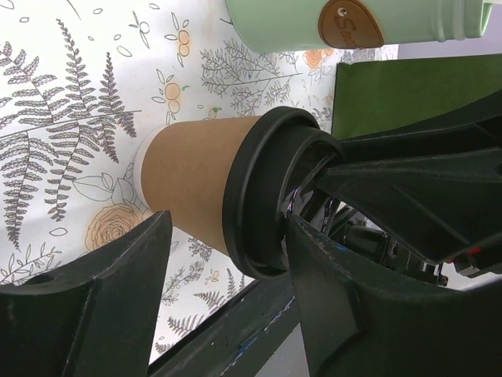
the cup at (x=279, y=15) sideways distance from gripper:
3 centimeters right.
fingertips to the cup at (x=279, y=15) along approach axis:
15 centimeters.
the green paper bag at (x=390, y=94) left/right of gripper:
Right.
end effector advance needed to reach the green paper bag:
24 centimeters.
